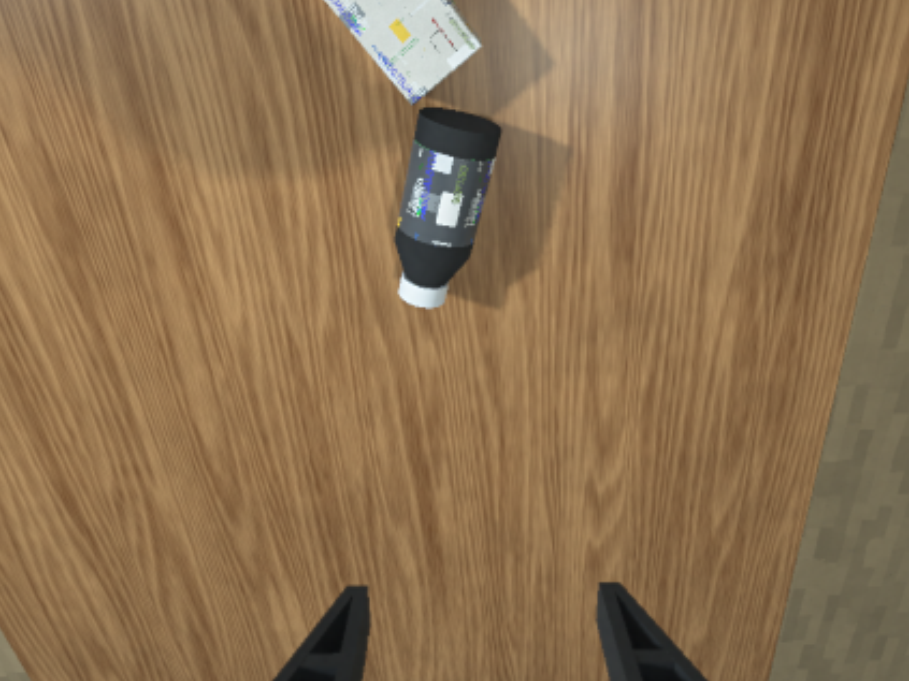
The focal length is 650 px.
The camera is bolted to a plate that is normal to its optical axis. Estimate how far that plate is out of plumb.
59 deg
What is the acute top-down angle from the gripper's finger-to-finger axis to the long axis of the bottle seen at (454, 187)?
77 deg
